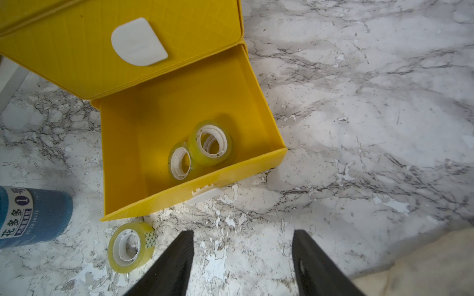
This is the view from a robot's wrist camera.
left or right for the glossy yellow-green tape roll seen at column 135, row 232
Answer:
Confirmed: left.
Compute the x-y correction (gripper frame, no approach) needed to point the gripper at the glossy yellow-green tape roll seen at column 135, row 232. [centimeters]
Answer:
Move the gripper 12.0 centimeters left and 8.2 centimeters down.
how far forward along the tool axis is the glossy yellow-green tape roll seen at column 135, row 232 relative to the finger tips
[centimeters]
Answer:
6.8 centimeters forward.
